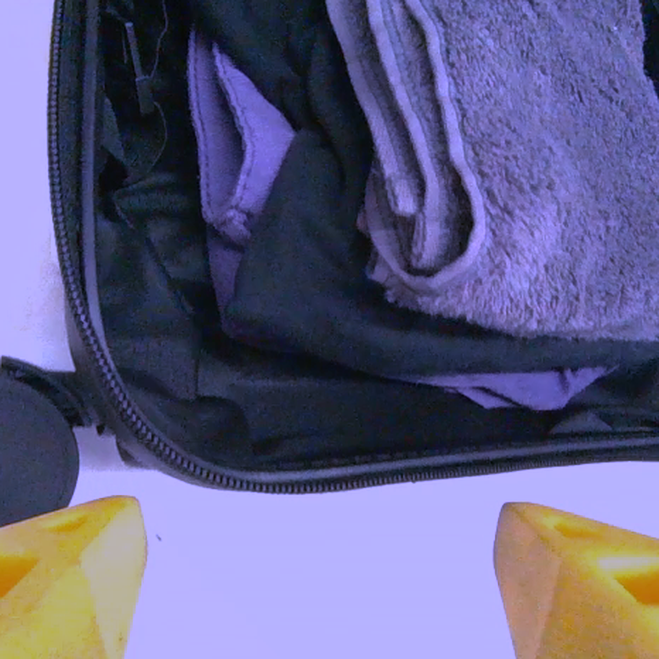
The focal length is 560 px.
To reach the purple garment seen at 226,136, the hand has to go left.
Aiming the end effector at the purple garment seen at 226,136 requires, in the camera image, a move up.
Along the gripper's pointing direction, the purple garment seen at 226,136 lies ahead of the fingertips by 16 cm.
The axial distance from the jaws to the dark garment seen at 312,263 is 11 cm.
